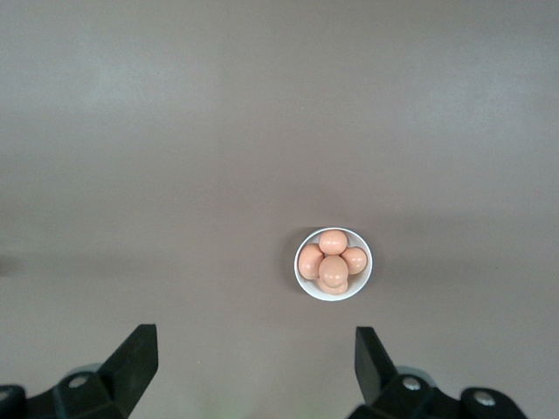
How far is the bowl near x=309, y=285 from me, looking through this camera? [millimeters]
529mm
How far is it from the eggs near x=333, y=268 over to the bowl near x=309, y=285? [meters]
0.064m
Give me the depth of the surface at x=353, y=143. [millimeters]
521mm
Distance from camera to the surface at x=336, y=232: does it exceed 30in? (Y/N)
N
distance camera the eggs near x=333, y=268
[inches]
19.1in
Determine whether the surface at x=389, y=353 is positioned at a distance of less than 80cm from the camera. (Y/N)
Y
